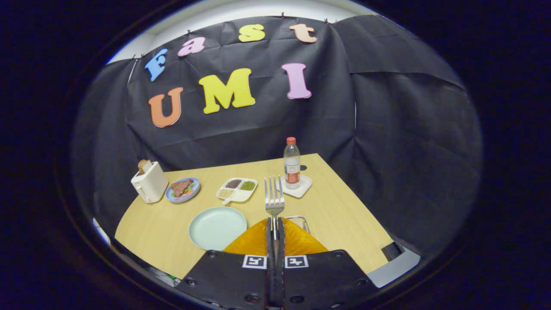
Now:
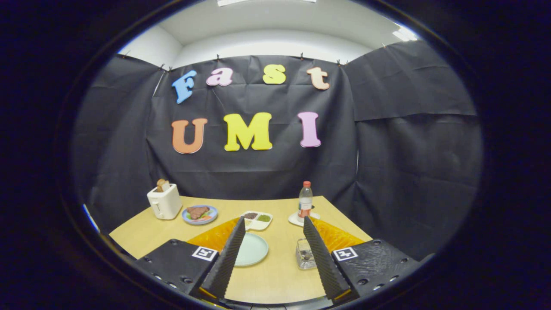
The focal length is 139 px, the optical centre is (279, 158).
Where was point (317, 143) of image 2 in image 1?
[307, 94]
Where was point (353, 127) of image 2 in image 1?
[348, 79]
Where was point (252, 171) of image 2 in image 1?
[236, 131]
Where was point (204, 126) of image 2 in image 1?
[180, 94]
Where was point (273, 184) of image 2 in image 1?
[261, 144]
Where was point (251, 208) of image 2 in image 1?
[235, 174]
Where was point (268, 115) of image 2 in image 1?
[248, 70]
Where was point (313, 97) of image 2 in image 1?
[298, 50]
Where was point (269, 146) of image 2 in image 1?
[252, 101]
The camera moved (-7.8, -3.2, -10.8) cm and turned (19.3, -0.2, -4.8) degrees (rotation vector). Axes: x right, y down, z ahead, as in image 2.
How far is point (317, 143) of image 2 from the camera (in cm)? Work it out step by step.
In image 1: (307, 94)
Lens distortion: too large to triangulate
Estimated depth ≈ 104.9 cm
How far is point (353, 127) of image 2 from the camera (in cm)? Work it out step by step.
In image 1: (348, 79)
Lens distortion: too large to triangulate
Estimated depth ≈ 101.1 cm
